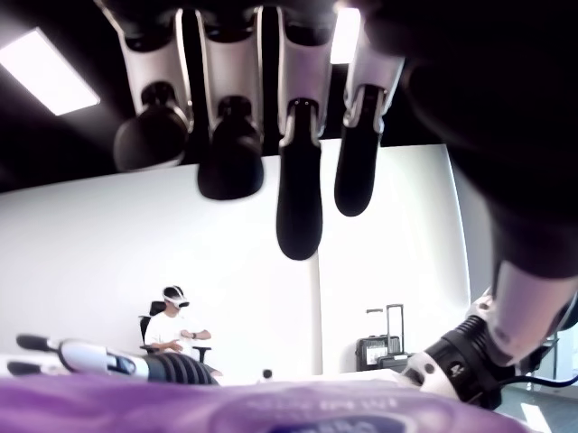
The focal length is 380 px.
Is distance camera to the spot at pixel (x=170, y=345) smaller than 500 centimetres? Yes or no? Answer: yes
